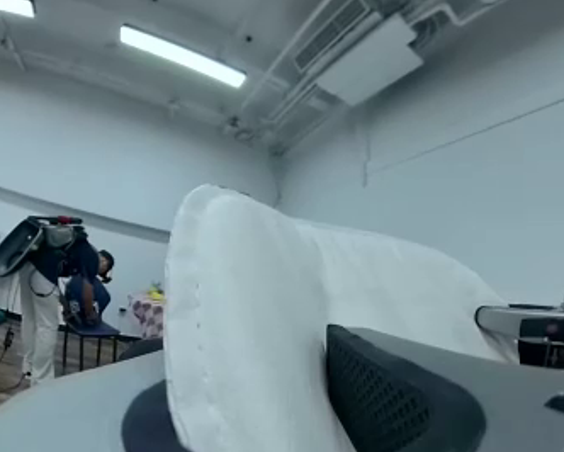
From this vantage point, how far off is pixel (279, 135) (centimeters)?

361cm

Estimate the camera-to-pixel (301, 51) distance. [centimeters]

196cm

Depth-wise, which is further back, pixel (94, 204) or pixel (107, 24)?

pixel (94, 204)

